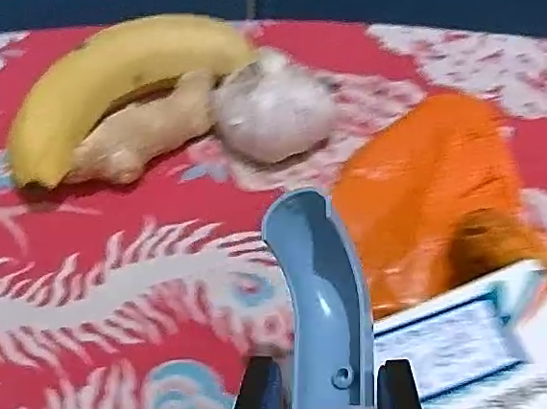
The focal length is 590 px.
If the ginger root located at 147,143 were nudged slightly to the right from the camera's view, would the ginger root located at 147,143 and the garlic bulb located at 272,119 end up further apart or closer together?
closer together
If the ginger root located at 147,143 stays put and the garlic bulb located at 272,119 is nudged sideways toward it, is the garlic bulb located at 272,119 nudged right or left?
left
